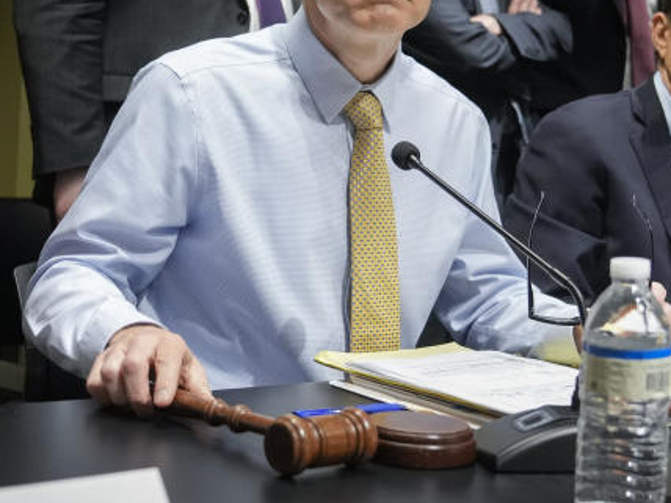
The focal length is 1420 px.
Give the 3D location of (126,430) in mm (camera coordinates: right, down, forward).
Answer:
(-187, 159, 1275)

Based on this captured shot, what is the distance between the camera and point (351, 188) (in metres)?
1.81

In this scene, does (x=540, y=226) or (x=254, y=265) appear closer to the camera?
(x=254, y=265)

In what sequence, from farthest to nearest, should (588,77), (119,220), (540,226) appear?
1. (588,77)
2. (540,226)
3. (119,220)

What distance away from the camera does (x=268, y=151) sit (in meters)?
1.81

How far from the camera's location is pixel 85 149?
9.04ft

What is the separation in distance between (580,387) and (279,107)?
78cm

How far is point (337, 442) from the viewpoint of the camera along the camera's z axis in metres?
1.16

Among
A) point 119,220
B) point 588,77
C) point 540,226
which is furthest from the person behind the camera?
point 588,77

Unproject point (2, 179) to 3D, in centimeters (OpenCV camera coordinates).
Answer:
(-101, -22, 429)

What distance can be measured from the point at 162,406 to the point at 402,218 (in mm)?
637

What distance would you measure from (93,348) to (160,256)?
0.98 feet

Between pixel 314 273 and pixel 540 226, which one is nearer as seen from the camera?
pixel 314 273

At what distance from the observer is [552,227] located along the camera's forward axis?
2.42 metres

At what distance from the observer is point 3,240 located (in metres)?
3.60

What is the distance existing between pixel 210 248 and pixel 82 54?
3.73ft

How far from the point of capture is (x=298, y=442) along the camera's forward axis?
1.13 m

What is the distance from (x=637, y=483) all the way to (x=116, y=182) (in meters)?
0.86

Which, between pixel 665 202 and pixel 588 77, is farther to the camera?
pixel 588 77

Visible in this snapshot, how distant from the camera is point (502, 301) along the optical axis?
1930mm

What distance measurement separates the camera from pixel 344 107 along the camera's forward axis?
6.09 feet

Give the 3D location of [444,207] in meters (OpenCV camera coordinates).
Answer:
(0.15, -0.06, 1.92)

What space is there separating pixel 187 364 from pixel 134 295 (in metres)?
0.44
